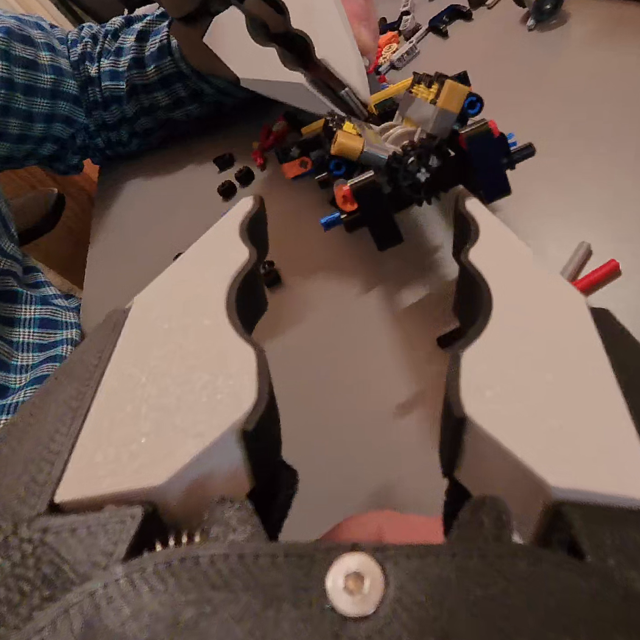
Question: What's the distance to the assembly seen at (x=411, y=154) from the camera position? Answer in a sentence.
Answer: The camera is separated from the assembly seen at (x=411, y=154) by 137 millimeters.

Question: Are the camera and pixel (x=45, y=238) separated by more than 600 millimeters? Yes or no?
Answer: yes

Question: How far is pixel (x=284, y=363) from where the picture was taken? Tell me briefly.
Answer: The camera is separated from pixel (x=284, y=363) by 237 millimeters.

Question: So how far away from us is pixel (x=320, y=24) in this picture? Answer in a sentence.
Answer: From the look of it, pixel (x=320, y=24) is 195 millimeters from the camera.

Question: Range to pixel (x=525, y=289)? Answer in a sentence.
Answer: From the viewpoint of this photo, pixel (x=525, y=289) is 93 millimeters away.

Question: how far away is pixel (x=312, y=118) from the camera in this shot
Tell me briefly.
Answer: The range from the camera to pixel (x=312, y=118) is 349 millimeters.

Question: Find which of pixel (x=93, y=117) and pixel (x=2, y=369) lies farther from the camera. Answer in a sentence.
Answer: Of the two, pixel (x=93, y=117) and pixel (x=2, y=369), the farther is pixel (x=93, y=117).

